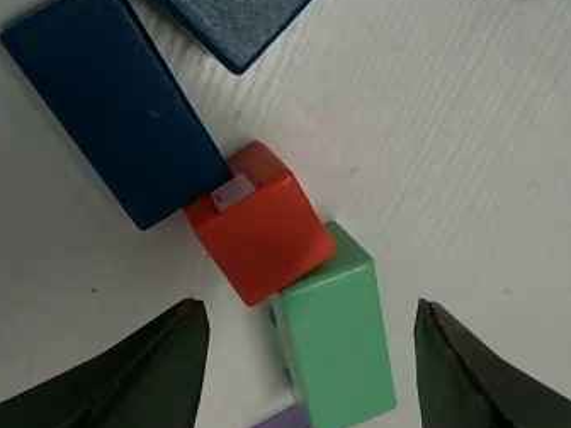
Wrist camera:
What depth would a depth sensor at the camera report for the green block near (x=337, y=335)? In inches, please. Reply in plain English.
7.8 inches.
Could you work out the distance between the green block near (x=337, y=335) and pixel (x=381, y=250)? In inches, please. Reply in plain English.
About 1.6 inches, straight-line.
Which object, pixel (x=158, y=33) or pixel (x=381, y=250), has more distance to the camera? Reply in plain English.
Probably pixel (x=381, y=250).
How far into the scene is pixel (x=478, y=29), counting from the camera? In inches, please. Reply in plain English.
Somewhere near 8.2 inches.
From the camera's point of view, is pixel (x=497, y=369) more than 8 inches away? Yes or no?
No.
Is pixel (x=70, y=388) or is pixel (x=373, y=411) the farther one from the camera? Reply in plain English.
Pixel (x=373, y=411) is more distant.
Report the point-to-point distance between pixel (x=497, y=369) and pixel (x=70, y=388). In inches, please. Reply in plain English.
Close to 2.5 inches.
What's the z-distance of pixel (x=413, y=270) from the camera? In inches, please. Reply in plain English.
9.3 inches.
